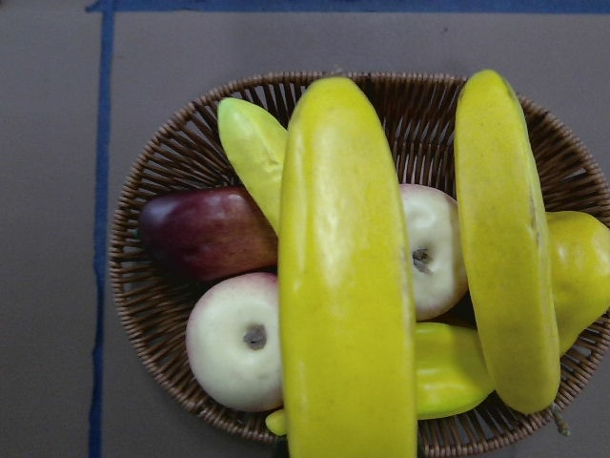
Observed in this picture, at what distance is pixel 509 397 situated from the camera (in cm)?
21.4

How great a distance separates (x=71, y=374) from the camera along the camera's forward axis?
329 mm

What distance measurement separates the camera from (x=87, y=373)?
0.328 metres

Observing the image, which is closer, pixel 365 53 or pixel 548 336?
pixel 548 336

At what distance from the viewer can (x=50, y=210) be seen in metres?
0.329

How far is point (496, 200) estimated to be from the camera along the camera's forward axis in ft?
0.676

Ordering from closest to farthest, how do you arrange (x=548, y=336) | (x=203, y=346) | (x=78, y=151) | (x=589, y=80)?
1. (x=548, y=336)
2. (x=203, y=346)
3. (x=589, y=80)
4. (x=78, y=151)

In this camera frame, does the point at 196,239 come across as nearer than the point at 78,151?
Yes

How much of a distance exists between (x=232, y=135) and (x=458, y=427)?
0.223m

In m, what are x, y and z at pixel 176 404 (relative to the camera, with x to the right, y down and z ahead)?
(-0.095, 0.129, 0.322)

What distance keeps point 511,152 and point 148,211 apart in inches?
7.97

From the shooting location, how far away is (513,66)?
0.992 ft

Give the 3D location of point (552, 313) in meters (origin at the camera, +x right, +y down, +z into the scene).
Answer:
(0.111, 0.039, 0.199)

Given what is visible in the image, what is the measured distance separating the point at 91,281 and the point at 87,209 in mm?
54

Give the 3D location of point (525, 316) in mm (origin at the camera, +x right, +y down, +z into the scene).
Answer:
(99, 40, 199)

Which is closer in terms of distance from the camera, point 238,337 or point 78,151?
point 238,337

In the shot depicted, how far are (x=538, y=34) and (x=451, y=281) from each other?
0.192 metres

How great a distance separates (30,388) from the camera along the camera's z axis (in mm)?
331

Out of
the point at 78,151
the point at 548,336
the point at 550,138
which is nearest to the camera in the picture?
the point at 548,336

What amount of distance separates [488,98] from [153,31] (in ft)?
0.782

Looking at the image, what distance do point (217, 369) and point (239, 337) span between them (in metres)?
0.021

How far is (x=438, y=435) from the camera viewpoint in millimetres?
272

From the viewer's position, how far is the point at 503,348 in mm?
207
